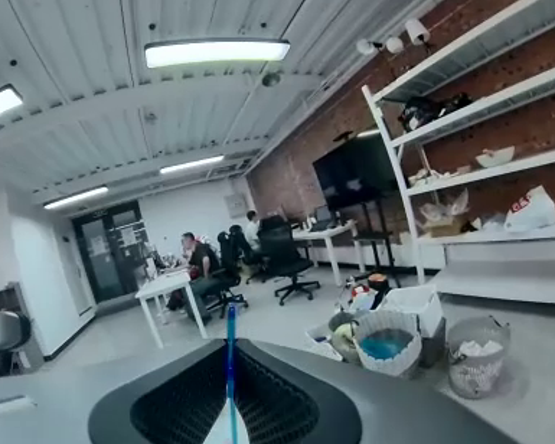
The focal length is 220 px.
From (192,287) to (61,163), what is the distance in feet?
9.163

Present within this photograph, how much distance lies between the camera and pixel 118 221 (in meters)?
4.113

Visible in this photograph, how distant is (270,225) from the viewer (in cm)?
315.9

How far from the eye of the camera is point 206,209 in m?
4.889

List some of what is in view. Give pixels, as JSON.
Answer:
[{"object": "stick", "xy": [229, 362]}]

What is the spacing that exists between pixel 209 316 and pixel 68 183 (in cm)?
352.1

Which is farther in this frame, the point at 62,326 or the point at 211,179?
the point at 211,179

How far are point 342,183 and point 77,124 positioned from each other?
3.274 meters

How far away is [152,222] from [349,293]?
416.6 cm

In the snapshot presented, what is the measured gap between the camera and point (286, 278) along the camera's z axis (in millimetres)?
3704

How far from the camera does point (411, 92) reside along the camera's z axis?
1748mm

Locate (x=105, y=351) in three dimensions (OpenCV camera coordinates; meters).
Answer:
(-2.332, 1.817, 2.140)

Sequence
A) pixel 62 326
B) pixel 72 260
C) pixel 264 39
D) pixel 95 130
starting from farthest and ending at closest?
1. pixel 72 260
2. pixel 62 326
3. pixel 95 130
4. pixel 264 39

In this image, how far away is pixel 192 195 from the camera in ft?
15.705

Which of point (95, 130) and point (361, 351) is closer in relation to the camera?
point (361, 351)

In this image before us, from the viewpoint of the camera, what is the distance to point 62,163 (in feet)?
7.504

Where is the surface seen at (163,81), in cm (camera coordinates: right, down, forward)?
(-115.0, -154.6, 192.2)

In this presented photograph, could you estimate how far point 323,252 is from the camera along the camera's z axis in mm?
3897
